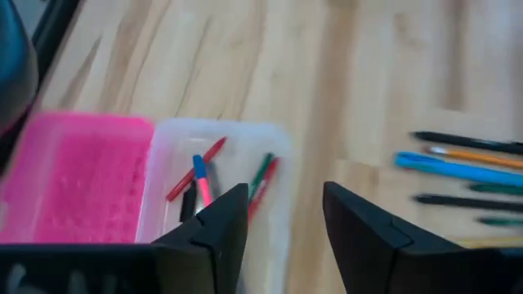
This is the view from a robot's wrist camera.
L/R offset to the pink marker from the tips? Measure in mm. Positive means right.
-75
Looking at this photo, what's the depth of the pink marker? Measure in mm.
271
